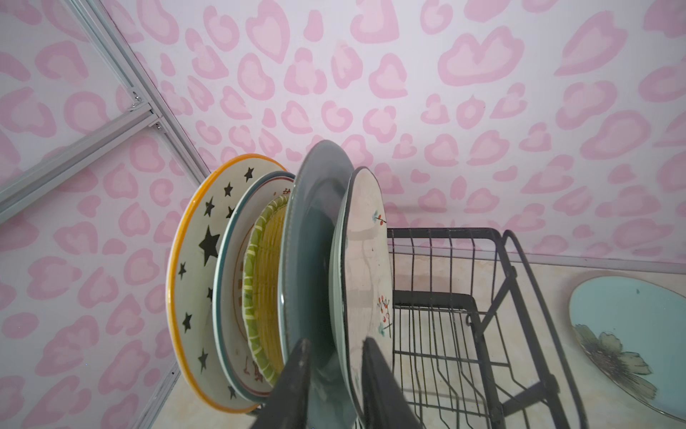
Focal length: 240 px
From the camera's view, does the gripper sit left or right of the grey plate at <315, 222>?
Right

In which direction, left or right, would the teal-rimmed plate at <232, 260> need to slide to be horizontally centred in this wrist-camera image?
Right

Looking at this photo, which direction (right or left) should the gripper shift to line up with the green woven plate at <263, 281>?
Left

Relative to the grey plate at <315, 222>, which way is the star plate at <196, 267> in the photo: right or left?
Left

